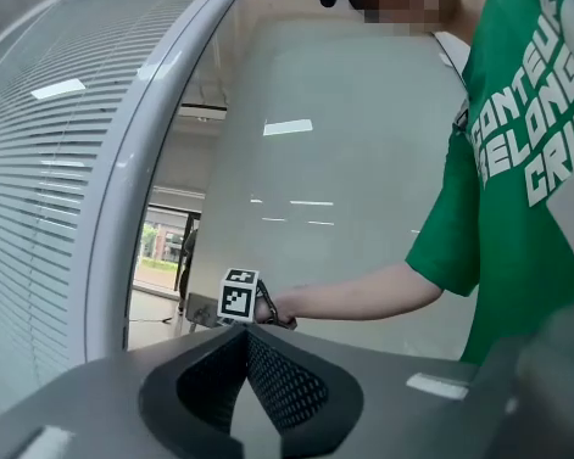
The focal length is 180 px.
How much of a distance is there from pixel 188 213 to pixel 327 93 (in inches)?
123.97

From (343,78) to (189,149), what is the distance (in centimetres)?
324.9

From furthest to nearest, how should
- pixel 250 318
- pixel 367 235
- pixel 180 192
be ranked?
pixel 180 192 > pixel 367 235 > pixel 250 318

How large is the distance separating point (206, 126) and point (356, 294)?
12.361ft

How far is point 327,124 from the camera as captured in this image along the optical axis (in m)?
1.143

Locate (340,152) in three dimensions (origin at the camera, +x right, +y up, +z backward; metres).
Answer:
(0.342, 0.472, -1.115)

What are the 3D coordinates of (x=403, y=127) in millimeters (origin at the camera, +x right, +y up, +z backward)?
(771, 645, -1050)

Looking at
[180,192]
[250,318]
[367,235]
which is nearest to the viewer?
[250,318]

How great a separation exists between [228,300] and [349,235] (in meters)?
0.853

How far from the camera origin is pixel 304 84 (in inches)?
47.20

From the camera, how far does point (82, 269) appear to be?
0.146 metres

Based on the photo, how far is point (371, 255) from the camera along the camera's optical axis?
1.017 m

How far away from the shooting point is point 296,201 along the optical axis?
1.085 m

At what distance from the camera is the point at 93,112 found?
16.6 centimetres

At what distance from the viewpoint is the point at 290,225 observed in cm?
106.6

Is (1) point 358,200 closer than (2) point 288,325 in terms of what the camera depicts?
No

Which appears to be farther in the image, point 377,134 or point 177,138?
point 177,138

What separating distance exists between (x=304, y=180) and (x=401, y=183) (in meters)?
0.582

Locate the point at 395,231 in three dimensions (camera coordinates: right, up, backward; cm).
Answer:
(62.1, -1.1, -102.0)

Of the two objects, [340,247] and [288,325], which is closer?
[288,325]

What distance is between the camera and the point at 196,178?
10.644 ft

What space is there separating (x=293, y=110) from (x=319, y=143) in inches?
12.76

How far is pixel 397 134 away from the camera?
1.070 m
